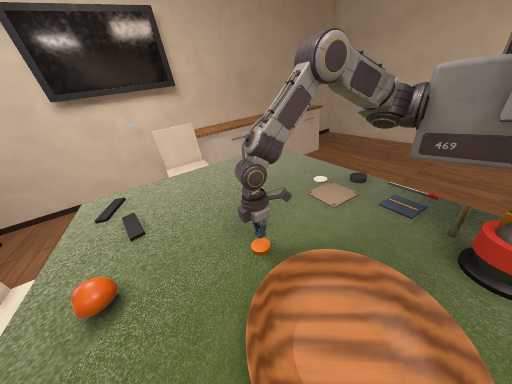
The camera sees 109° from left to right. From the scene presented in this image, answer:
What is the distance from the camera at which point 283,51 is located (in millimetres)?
3202

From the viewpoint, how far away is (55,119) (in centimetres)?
219.5

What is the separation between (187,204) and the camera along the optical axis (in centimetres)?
83.0

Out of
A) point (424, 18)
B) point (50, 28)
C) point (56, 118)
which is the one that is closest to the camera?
point (50, 28)

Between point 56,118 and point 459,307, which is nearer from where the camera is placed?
point 459,307

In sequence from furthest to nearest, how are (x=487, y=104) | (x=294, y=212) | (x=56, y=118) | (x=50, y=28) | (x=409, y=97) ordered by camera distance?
(x=56, y=118)
(x=50, y=28)
(x=294, y=212)
(x=409, y=97)
(x=487, y=104)

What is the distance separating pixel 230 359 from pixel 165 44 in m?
3.268

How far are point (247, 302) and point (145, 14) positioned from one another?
3.152m

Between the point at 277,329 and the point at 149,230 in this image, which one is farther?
the point at 149,230

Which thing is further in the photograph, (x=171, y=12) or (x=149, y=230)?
(x=171, y=12)

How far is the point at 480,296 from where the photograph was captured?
36.0 centimetres

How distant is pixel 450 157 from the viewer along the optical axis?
1.414 ft

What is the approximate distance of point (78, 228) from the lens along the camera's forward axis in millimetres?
783

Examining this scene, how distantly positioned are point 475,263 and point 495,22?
11.034 ft

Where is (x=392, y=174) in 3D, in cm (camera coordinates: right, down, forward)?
(169.8, -21.8, 229.5)

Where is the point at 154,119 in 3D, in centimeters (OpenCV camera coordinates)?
(-146.8, -104.9, 266.8)

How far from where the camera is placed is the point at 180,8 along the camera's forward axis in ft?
7.749

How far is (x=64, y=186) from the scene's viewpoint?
2462 millimetres

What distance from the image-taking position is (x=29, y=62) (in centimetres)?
188.1

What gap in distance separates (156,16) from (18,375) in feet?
10.730

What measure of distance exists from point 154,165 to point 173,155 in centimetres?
93.6

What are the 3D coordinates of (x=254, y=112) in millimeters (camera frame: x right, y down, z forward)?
(-27, -1448, 3361)

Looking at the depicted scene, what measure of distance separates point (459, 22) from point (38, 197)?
18.625 ft
